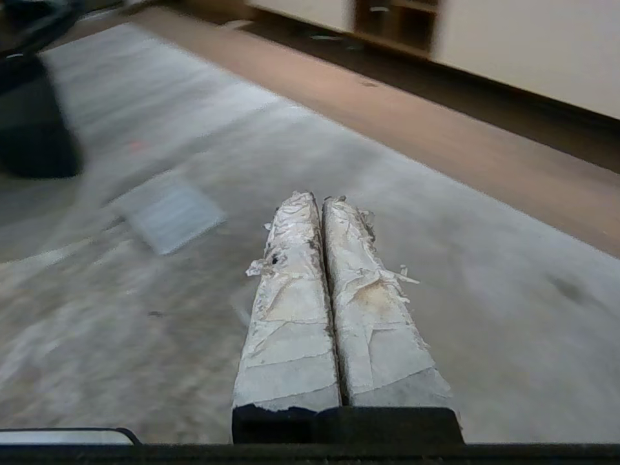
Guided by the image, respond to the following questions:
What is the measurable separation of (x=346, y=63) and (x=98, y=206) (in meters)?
1.09

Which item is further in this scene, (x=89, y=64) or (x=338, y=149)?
(x=89, y=64)

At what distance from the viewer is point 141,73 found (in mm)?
1661

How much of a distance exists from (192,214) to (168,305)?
27.5cm

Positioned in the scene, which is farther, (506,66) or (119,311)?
(506,66)

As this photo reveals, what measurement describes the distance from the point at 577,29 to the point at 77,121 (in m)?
1.52

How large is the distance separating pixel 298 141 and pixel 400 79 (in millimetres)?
538

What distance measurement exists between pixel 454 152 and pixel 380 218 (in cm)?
37.8

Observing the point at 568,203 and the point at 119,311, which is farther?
the point at 568,203

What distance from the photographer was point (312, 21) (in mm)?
1693

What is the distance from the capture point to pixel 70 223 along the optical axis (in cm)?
104.3

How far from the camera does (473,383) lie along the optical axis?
74.3cm

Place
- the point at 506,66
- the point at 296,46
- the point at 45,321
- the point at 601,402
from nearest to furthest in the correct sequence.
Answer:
1. the point at 601,402
2. the point at 45,321
3. the point at 506,66
4. the point at 296,46

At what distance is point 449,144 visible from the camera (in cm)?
125.1

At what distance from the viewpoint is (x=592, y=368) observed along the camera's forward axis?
76.8cm

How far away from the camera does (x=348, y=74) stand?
1.59 metres

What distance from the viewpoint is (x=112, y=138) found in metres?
1.32

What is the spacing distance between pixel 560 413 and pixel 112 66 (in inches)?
74.64

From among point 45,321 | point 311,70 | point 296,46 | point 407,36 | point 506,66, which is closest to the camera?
point 45,321

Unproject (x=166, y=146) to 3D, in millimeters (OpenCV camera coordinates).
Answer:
(-456, -272, 1281)

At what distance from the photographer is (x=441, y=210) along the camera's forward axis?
1050mm

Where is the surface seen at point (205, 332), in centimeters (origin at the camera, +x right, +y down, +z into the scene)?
(-21.0, 19.9, 81.6)

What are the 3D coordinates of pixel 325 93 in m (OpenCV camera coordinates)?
(0.050, -0.498, 1.492)
